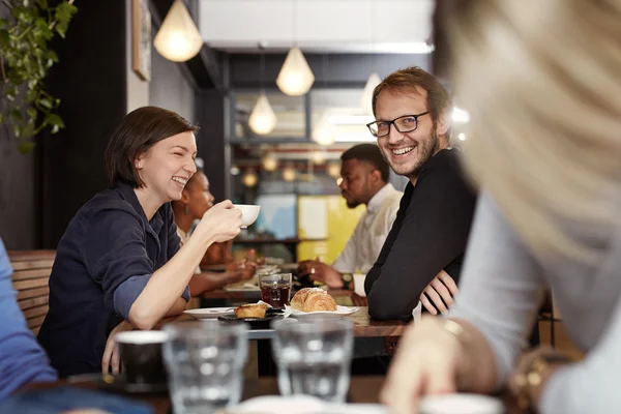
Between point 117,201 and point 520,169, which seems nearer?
point 520,169

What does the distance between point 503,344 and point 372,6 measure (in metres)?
9.37

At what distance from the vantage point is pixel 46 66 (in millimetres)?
3646

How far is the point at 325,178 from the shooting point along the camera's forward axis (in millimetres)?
12422

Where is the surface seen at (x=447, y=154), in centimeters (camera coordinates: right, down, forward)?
(47, -18, 236)

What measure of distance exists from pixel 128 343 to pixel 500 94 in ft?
2.21

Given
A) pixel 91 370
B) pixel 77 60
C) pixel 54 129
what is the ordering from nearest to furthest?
pixel 91 370
pixel 54 129
pixel 77 60

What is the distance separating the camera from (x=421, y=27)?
1.08 m

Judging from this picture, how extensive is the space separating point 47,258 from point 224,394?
2.64 metres

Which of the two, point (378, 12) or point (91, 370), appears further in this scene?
point (378, 12)

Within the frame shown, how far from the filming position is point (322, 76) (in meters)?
11.2

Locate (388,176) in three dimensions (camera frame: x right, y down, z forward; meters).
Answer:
(0.58, -0.23, 5.18)

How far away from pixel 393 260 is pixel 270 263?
152 inches

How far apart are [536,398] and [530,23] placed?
0.49 m

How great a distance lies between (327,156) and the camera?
488 inches

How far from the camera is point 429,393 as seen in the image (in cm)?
93

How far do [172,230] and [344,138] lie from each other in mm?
8828

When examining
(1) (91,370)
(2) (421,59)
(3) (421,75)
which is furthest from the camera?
(2) (421,59)

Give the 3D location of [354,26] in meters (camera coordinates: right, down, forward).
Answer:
(0.63, -2.60, 10.00)

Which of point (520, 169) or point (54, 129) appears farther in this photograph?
point (54, 129)

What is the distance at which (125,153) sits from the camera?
8.34ft

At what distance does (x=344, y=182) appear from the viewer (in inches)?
210

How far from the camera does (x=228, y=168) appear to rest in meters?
11.3
